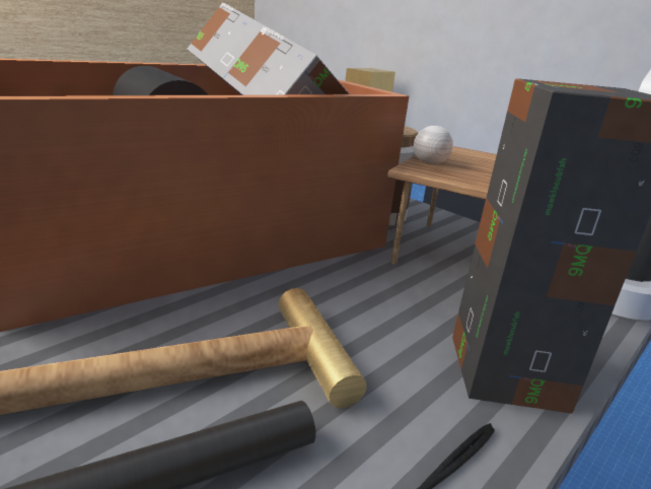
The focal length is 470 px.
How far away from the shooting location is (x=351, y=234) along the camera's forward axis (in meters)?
0.514

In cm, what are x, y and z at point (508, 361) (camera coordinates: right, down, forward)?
(12.0, 7.7, 32.1)

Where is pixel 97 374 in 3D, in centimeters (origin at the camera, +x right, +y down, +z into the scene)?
(-14.0, 8.0, 28.8)

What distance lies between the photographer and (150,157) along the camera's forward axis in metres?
0.358

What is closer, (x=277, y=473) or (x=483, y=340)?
(x=277, y=473)

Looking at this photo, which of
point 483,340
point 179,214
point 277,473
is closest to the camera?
point 277,473

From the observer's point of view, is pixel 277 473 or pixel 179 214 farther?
pixel 179 214

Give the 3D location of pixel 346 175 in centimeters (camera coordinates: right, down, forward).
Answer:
(2.1, -7.0, 47.6)

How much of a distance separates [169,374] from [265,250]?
6.93 inches

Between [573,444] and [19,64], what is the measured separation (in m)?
0.602

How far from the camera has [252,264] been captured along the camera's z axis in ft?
1.493

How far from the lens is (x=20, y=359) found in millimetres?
324

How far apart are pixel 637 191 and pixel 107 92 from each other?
0.531 metres

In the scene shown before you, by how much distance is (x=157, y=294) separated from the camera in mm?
410

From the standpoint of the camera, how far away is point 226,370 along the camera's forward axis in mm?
321

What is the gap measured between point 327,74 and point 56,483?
36.7cm

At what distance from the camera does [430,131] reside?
47.5 centimetres

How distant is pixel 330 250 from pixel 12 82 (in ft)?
1.259

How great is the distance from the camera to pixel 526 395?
33.1 cm

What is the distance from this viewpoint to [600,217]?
275 mm

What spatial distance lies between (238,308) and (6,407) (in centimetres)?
18.0

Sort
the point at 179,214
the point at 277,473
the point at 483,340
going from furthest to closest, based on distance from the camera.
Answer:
the point at 179,214
the point at 483,340
the point at 277,473
